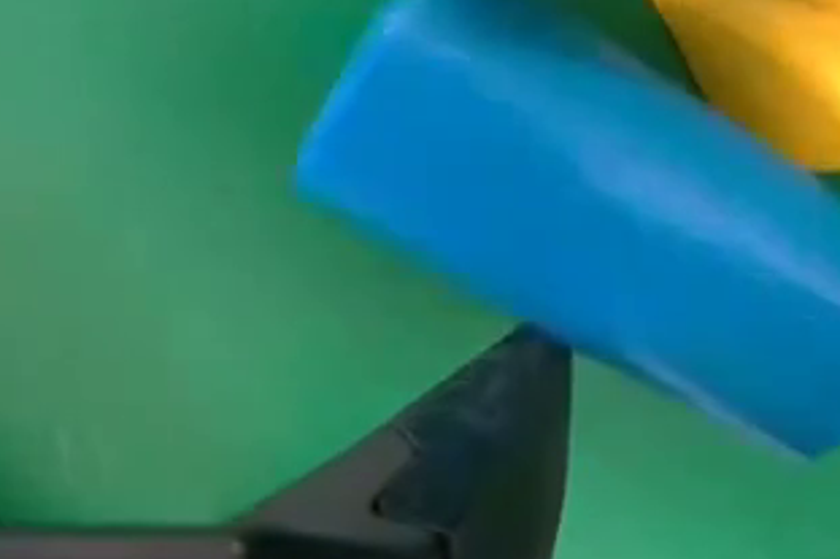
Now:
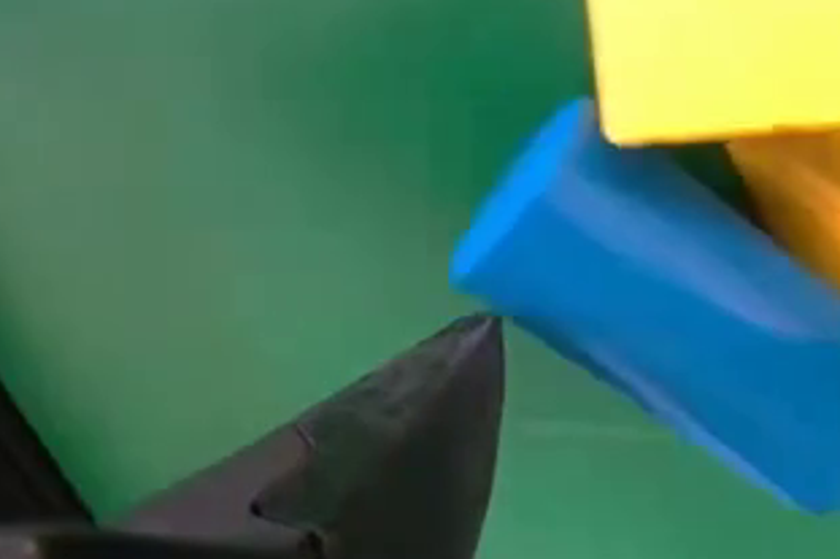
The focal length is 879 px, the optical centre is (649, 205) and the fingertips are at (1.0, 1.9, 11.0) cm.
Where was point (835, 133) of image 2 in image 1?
out of view
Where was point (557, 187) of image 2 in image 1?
[397, 51]
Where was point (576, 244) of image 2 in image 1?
[426, 107]
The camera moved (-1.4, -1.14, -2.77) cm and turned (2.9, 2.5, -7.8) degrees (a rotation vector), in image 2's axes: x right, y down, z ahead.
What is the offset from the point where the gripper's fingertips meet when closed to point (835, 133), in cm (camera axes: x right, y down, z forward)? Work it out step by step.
In image 1: out of view, so can't triangulate
Depth by eye ≈ 11.1 cm
Right of the camera = (x − centre x) × depth / focal length = (835 − 649) × 11.1 / 879 = 2.3 cm
Down from the camera = (y − centre y) × depth / focal length = (133 − 205) × 11.1 / 879 = -0.9 cm
From the fingertips = (right, down, depth) − fingertips = (2.3, -0.9, 11.1) − (1.0, 1.9, 11.0) = (1.3, -2.8, 0.1) cm
Between the fingers? no
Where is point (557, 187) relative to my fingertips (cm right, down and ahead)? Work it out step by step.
In image 1: (397, 51)
Lens distortion: small
With the camera's turn undone = (397, 51) rotated by (-2.9, -2.5, 7.8) degrees = (378, 59)
Disparity in x = 378 − 557 = -179 px
Pixels from centre = 378 − 649 = -271 px
Depth = (focal length × move right − pixels from centre × move ahead) / disparity = (879 × (-1.4) − (-271) × (-2.77)) / (-179) = (-1230.6 − 750.67) / (-179) = -1981.27 / (-179) = 11.1 cm
Right of the camera = (x − centre x) × depth / focal length = (557 − 649) × 11.1 / 879 = -1.2 cm
Down from the camera = (y − centre y) × depth / focal length = (187 − 205) × 11.1 / 879 = -0.2 cm
From the fingertips = (right, down, depth) − fingertips = (-1.2, -0.2, 11.1) − (1.0, 1.9, 11.0) = (-2.2, -2.1, 0.1) cm
Between the fingers? no
